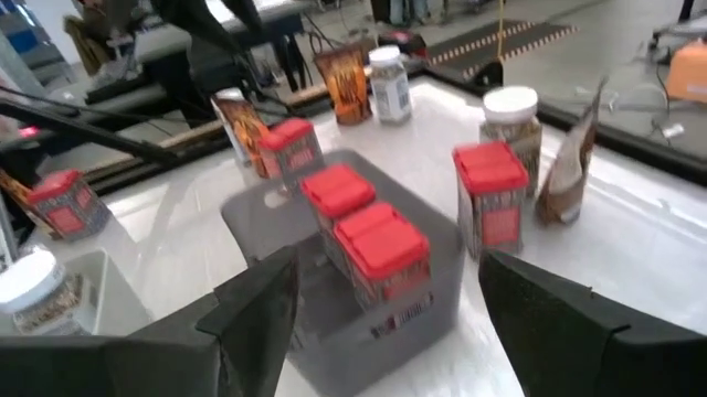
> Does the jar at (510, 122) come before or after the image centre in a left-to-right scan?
After.
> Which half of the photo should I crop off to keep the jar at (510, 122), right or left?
Left.
